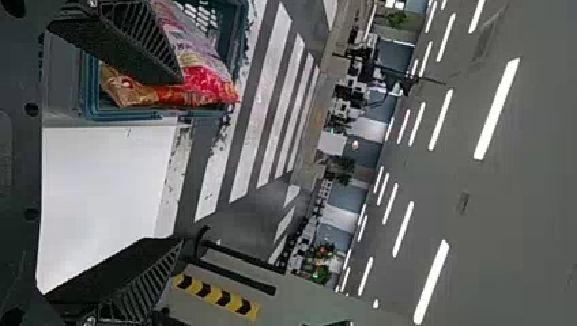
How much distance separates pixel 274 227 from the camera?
671.9cm

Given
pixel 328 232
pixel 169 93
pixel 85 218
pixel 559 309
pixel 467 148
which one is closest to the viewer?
pixel 169 93

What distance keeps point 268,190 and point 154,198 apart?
14.454 ft

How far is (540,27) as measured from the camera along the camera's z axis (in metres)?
3.212

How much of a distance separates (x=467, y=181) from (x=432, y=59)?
626.7 centimetres

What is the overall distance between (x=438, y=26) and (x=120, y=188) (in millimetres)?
11037

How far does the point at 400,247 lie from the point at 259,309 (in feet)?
14.447

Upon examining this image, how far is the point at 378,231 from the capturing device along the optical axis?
8836mm

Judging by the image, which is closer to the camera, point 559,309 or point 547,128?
point 559,309

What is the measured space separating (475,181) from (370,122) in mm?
11667

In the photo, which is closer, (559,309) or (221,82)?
(221,82)

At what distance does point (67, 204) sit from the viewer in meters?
0.459

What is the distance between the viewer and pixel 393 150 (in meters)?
11.024

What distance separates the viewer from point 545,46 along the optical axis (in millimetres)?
3012

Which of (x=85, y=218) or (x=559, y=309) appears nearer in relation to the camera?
(x=85, y=218)

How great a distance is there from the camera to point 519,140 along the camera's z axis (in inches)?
115.49

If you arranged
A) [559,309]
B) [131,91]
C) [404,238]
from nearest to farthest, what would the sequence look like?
[131,91] < [559,309] < [404,238]

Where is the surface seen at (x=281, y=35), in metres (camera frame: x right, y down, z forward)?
(-0.087, -1.443, 3.370)

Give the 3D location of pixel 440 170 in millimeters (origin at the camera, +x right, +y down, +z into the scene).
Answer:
(2638, 155, 5116)

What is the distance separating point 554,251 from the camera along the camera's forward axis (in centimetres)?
206.8

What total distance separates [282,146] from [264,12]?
8.305ft

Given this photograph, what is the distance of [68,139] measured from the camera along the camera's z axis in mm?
429

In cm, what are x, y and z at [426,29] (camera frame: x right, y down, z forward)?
(555.8, -535.6, 1180.6)
